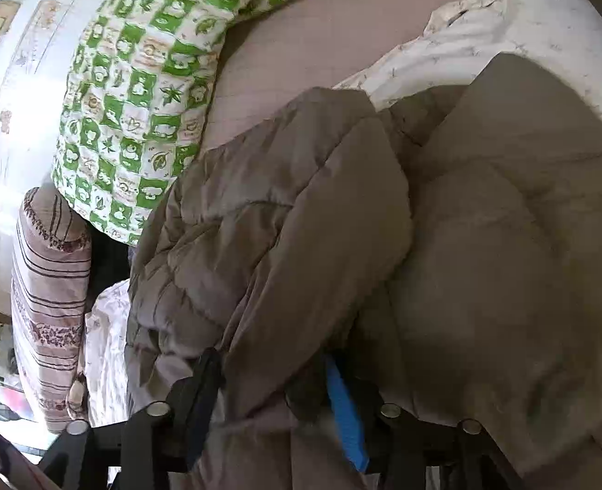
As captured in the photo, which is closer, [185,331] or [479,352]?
[479,352]

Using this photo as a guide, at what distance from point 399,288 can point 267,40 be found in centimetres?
31.8

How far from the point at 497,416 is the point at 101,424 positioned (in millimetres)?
707

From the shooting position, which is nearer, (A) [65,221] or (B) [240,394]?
(B) [240,394]

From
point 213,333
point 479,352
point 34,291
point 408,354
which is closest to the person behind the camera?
point 479,352

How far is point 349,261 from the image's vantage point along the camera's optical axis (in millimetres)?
110

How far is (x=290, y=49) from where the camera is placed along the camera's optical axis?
28.6 cm

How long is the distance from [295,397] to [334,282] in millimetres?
52

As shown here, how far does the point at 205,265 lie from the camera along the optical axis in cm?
13.7

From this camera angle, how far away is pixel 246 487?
4.35 inches

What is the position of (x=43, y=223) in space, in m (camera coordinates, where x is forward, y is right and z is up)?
(0.379, -0.497, 0.063)

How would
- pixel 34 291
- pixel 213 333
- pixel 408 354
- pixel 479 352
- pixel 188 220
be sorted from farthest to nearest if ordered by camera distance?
pixel 34 291, pixel 188 220, pixel 213 333, pixel 408 354, pixel 479 352

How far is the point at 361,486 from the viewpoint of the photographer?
0.288ft

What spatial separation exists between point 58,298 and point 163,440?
0.599 metres

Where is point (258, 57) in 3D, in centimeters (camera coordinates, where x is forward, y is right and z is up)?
(28.5, -4.4, 23.0)

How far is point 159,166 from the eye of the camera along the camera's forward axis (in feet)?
1.009

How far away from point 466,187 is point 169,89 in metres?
0.283

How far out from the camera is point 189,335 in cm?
13.0

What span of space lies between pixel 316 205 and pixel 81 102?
363mm

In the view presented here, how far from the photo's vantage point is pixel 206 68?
251mm

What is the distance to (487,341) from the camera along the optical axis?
85 mm

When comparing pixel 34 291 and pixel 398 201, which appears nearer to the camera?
pixel 398 201

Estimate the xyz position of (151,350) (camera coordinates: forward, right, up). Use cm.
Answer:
(14.4, -9.0, -6.2)
